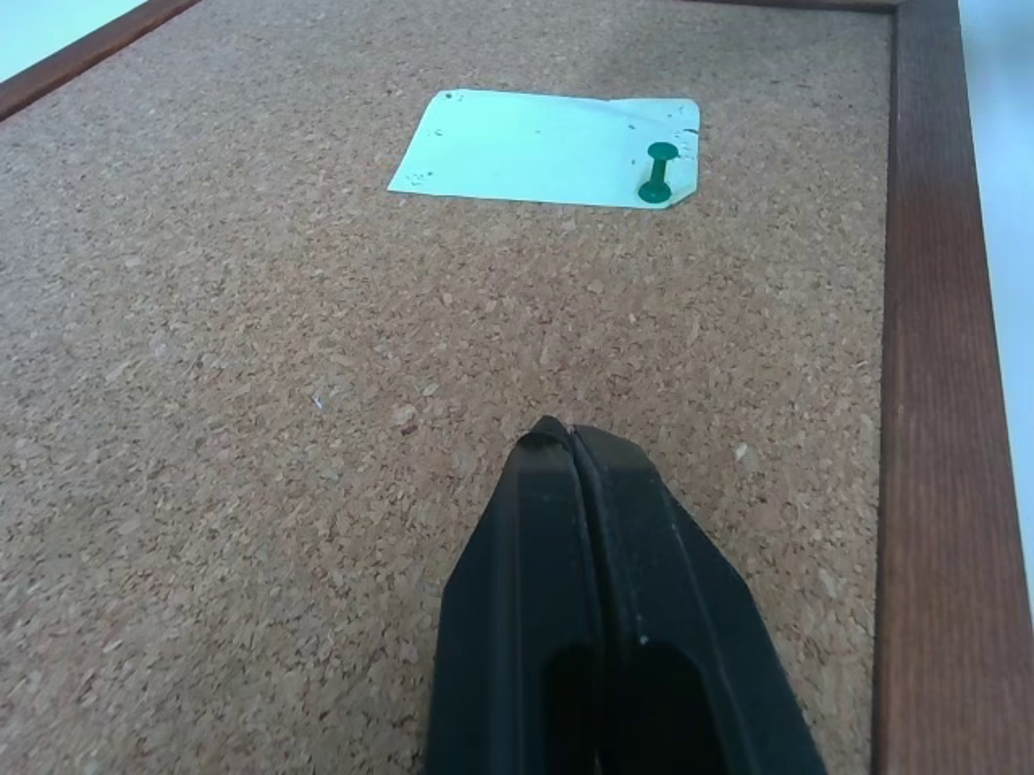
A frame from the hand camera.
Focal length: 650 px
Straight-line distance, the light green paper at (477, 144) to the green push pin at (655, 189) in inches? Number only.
2.0

